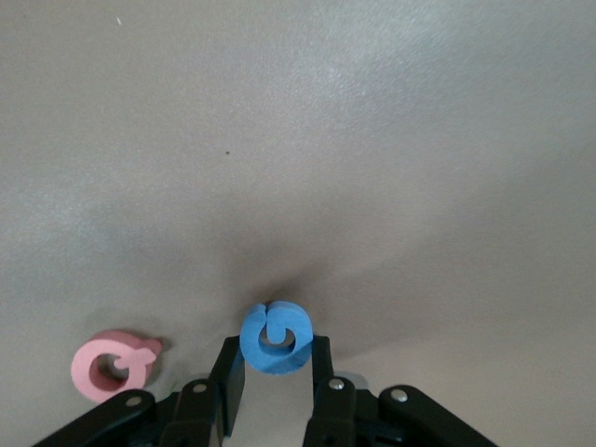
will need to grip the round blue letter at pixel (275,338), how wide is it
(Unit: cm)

3.0cm

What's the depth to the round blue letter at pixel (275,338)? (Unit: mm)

146mm

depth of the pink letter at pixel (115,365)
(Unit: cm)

15.8cm

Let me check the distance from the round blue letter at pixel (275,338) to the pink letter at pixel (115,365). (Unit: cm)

7.4cm

